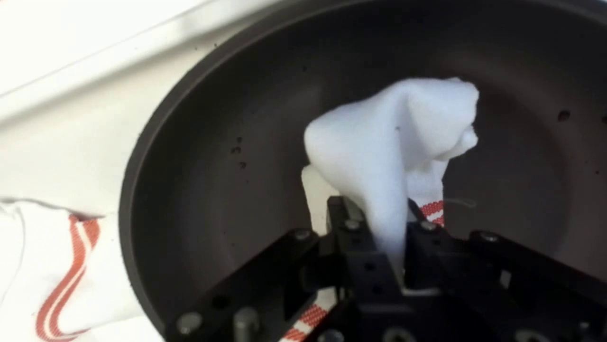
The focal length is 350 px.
> Checking: how far is the point at column 200, row 256 from my camera right now?
About 9.6 inches.
> the depth at the towel at column 370, row 143?
About 5.0 inches.
> I'm wondering how far the point at column 82, row 253 is from the towel at column 370, row 143.
Just about 9.9 inches.
> Please tell me the depth of the point at column 44, row 323 as seen from the camera.
Approximately 9.9 inches.
